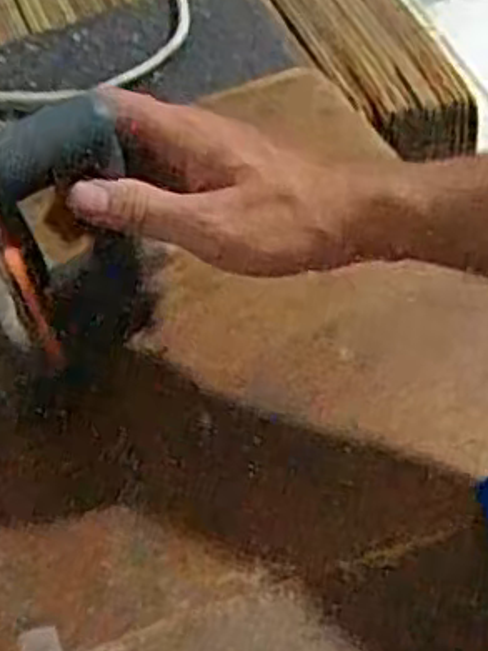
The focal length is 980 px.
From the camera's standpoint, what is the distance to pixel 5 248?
416mm

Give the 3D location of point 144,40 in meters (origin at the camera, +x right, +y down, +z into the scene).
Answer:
(-0.069, -0.195, 0.673)

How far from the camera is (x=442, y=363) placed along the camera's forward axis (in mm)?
546

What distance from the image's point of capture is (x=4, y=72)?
65.7cm

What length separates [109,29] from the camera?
678 millimetres

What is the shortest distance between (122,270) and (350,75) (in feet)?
0.87

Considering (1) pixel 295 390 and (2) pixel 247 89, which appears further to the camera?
(2) pixel 247 89

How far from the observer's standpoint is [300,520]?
0.50m

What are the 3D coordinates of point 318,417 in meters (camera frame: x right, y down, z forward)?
(0.040, 0.049, 0.532)

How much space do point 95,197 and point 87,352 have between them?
0.14 m

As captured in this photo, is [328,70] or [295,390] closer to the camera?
[295,390]

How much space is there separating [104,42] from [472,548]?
1.348 ft

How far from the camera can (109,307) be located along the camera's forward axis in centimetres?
52.4

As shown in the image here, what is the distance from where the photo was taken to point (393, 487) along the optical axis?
510 millimetres

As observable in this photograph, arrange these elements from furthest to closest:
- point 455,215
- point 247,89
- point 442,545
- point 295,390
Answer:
1. point 247,89
2. point 295,390
3. point 442,545
4. point 455,215

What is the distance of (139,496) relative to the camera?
503 mm

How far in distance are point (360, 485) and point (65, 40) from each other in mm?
370

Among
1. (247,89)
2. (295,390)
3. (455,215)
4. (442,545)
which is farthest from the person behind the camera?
(247,89)

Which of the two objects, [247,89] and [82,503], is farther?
[247,89]

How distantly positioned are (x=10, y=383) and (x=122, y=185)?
0.521 ft

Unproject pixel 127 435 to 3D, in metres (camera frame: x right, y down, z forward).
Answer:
(-0.062, 0.058, 0.516)

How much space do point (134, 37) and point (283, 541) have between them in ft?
1.21

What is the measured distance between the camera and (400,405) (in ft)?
1.76
